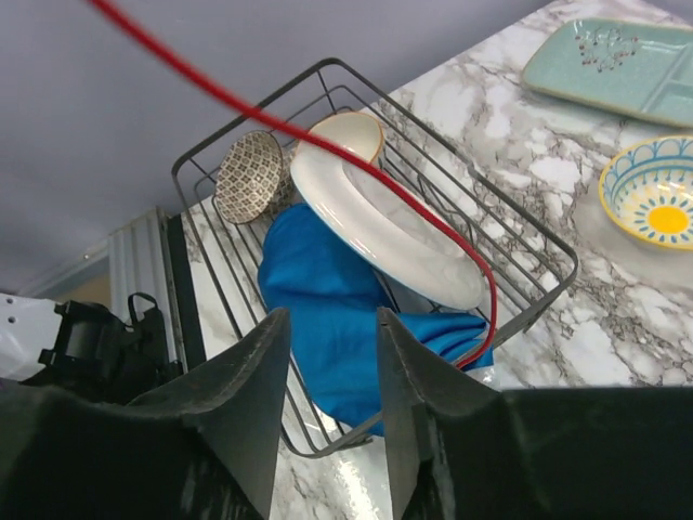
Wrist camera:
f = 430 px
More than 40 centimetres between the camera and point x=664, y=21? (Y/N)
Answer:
Y
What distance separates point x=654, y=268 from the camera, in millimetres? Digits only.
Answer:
385
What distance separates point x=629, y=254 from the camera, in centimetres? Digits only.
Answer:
39.8
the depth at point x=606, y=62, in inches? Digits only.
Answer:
20.1
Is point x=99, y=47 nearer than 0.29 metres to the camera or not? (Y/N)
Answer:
N
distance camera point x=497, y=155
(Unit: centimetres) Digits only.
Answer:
50.7
